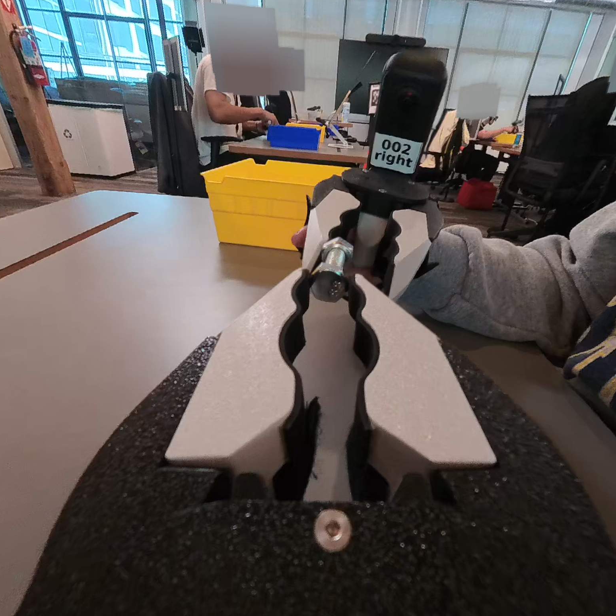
Compare the spot at column 454, row 183 with the spot at column 498, row 451: which one is closer to the camera? Reply in plain English. -> the spot at column 498, row 451
Relative to the camera, is the spot at column 223, row 131 farther off than the spot at column 480, row 228? Return a boolean. -> false
Length of the straight line joining the spot at column 454, row 183 and the spot at column 223, row 131? Reply in plain English. -> Around 331.3 cm, point to point.
What's the range from the camera to the spot at column 491, row 395? Reply in plain English. -> It's about 7.5 cm away.
Compute the norm of the vector from the spot at column 606, row 301 to the spot at column 498, row 451. Reply in plain English. -> Approximately 32.7 cm.
